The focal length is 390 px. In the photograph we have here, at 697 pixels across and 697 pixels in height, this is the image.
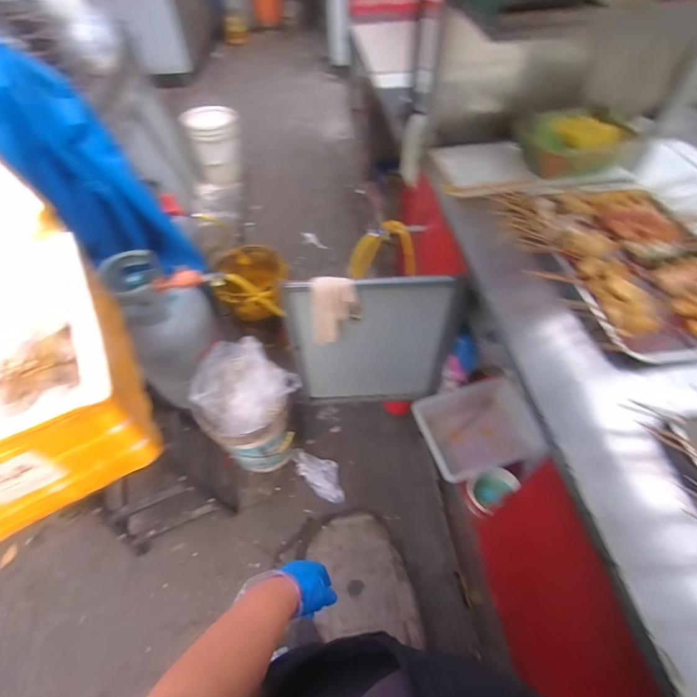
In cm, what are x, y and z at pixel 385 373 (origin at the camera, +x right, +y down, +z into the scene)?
(12.5, 8.5, 131.2)

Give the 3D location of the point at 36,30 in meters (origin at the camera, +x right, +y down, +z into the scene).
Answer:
(-1.270, -1.295, 1.581)

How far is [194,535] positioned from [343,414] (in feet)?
2.141

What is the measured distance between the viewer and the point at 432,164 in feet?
4.002

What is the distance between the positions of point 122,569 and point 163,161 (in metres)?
2.022

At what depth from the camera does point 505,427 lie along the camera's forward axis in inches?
51.00

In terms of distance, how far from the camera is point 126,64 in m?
1.997

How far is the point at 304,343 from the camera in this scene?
1124mm

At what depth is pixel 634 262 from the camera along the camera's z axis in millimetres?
876

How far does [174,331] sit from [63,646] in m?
0.962

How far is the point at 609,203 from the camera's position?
1.036m

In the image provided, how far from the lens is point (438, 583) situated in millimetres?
1186

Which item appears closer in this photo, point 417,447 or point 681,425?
point 681,425

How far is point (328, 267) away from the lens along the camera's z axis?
2198mm

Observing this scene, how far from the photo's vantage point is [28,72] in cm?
91.8

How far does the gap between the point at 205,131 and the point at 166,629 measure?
2.483 m

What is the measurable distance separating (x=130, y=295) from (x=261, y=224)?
144.5 centimetres

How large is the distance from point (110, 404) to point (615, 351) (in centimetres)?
89.3

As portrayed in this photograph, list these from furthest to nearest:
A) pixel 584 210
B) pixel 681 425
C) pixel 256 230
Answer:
1. pixel 256 230
2. pixel 584 210
3. pixel 681 425

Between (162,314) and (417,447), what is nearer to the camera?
(162,314)

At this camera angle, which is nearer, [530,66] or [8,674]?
[8,674]

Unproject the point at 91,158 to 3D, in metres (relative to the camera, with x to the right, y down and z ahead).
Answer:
(-0.712, -0.526, 1.072)

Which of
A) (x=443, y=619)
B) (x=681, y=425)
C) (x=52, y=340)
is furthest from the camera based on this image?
(x=443, y=619)
